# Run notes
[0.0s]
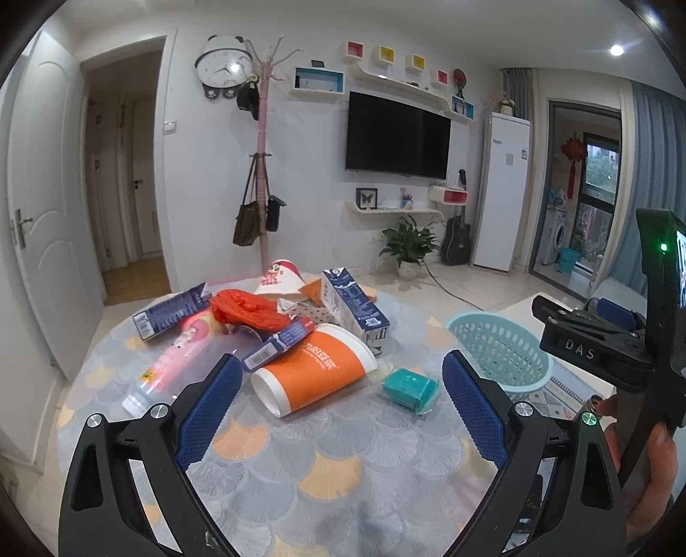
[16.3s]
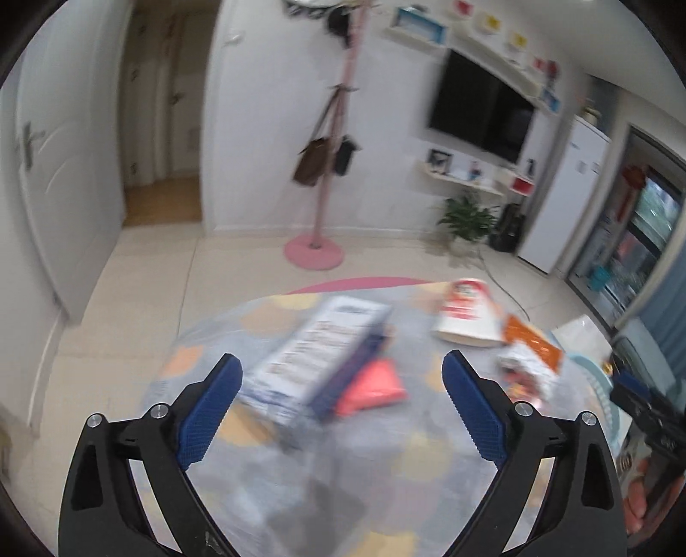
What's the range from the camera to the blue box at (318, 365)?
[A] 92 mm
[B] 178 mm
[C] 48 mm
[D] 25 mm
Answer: B
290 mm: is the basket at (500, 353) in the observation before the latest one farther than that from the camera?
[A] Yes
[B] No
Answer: A
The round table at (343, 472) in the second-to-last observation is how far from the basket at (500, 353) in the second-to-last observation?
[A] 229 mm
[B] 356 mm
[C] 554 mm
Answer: C
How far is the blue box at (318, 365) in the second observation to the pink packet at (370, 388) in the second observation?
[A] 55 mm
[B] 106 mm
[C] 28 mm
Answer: A
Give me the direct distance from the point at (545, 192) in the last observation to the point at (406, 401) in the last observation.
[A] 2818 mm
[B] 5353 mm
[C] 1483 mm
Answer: A
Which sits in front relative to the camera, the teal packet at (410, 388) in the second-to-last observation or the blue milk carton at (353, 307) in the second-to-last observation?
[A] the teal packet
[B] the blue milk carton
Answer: A
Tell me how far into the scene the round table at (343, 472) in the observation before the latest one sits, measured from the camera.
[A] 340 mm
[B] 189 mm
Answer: B
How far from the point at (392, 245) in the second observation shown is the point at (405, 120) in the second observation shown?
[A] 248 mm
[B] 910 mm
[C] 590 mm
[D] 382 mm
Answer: B
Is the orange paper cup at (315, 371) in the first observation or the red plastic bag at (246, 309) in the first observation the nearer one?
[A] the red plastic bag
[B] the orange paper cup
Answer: B
